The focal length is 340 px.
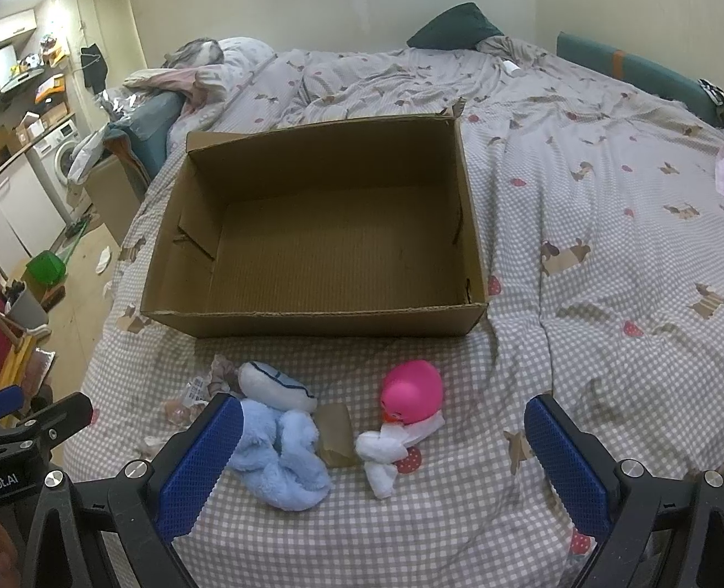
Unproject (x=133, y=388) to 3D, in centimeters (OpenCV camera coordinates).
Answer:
(-24.3, 9.7, 28.9)

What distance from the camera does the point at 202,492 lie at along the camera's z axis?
7.5cm

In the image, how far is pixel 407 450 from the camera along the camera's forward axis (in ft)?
0.735

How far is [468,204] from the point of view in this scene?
244mm

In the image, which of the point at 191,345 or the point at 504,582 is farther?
the point at 191,345

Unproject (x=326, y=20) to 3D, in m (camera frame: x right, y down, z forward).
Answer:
(-0.201, -1.335, 1.247)

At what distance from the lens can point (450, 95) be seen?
794 millimetres

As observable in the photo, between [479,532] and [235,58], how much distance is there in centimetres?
136.8

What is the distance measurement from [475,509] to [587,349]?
0.521 feet

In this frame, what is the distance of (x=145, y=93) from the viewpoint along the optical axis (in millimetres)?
626

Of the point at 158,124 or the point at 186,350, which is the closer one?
the point at 186,350

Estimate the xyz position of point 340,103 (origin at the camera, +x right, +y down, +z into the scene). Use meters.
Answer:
(-0.062, -0.498, 0.784)

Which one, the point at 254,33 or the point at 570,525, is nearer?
the point at 570,525

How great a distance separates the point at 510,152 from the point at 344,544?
547mm

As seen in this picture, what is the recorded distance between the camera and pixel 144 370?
0.988ft

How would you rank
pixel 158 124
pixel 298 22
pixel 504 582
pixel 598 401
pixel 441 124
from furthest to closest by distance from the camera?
pixel 298 22 → pixel 158 124 → pixel 441 124 → pixel 598 401 → pixel 504 582

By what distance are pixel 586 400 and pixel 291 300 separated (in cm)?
28.4

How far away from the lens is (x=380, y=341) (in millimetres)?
286

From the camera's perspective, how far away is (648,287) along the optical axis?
0.263m

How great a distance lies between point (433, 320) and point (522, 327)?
8.7 cm

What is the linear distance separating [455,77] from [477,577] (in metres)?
1.316

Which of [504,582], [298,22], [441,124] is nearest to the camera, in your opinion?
[504,582]

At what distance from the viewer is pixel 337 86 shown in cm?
94.1
